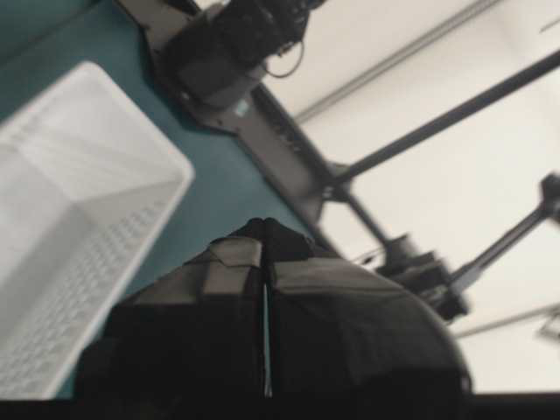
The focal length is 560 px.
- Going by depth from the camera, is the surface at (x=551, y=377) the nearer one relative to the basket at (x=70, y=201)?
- No.
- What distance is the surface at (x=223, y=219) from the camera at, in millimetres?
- The surface at (x=223, y=219) sits about 733 millimetres away.
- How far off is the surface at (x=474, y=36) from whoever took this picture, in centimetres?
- Somewhere near 127.6 centimetres.
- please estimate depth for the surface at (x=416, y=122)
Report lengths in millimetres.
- The surface at (x=416, y=122) sits about 1408 millimetres away.
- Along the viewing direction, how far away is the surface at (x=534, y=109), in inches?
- The depth is 51.7 inches.
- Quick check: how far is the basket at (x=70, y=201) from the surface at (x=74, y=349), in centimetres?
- They're about 23.7 centimetres apart.
